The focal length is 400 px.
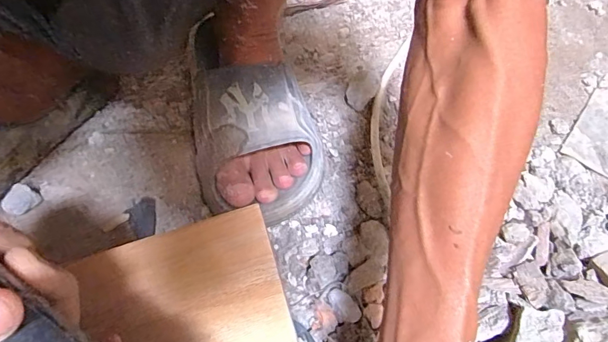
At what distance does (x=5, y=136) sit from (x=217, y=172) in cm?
21.4

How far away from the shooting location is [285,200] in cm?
38.4

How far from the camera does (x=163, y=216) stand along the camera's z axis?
0.426 meters

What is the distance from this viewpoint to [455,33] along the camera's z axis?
8.48 inches

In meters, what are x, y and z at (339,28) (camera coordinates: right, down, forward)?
(0.055, -0.206, 0.590)

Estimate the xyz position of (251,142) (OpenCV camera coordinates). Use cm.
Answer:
(-4.7, -2.7, 39.9)

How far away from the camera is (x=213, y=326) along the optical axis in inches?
10.50

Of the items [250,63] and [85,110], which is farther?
[85,110]

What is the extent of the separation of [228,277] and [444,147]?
169 millimetres

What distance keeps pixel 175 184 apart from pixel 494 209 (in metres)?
0.347

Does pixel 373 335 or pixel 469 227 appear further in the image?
pixel 373 335

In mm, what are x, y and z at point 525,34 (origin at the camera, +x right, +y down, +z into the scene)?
(116, -72, 198)

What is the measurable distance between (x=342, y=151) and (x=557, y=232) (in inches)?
9.30

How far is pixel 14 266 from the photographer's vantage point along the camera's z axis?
20.3 cm

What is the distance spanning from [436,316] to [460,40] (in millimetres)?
146

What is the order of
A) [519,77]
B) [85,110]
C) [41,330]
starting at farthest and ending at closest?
[85,110] > [519,77] > [41,330]

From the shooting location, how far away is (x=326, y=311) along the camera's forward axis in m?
0.343

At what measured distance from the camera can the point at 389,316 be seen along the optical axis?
20.7cm

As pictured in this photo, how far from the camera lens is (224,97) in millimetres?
406

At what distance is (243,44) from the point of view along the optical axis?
0.408 m

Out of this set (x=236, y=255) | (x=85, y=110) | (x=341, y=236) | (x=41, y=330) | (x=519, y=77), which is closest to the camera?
(x=41, y=330)

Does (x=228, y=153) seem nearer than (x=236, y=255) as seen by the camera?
No

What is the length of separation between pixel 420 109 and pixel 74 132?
427 millimetres
